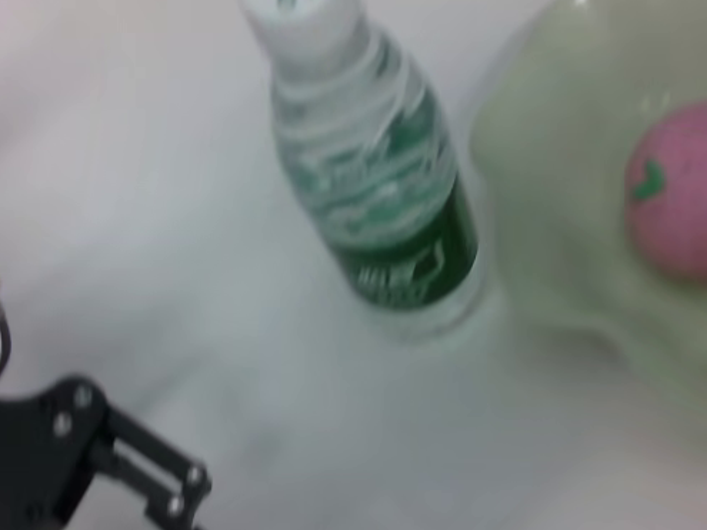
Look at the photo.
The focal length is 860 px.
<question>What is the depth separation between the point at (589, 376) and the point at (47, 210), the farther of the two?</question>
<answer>The front-to-back separation from the point at (589, 376) back to the point at (47, 210) is 4.9 in.</answer>
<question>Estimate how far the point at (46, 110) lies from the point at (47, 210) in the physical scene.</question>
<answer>The point at (47, 210) and the point at (46, 110) sit about 2.8 in from each other.</answer>
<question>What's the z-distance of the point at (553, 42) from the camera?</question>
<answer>From the lens, the point at (553, 42) is about 14.5 in away.</answer>
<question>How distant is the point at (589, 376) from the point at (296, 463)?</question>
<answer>Measured point to point, the point at (296, 463) and the point at (589, 376) are 5.0 in apart.</answer>
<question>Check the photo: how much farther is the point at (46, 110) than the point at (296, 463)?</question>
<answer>How much farther the point at (46, 110) is than the point at (296, 463) from the camera: 5.7 in.</answer>
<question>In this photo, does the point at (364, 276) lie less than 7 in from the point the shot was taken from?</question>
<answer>No</answer>
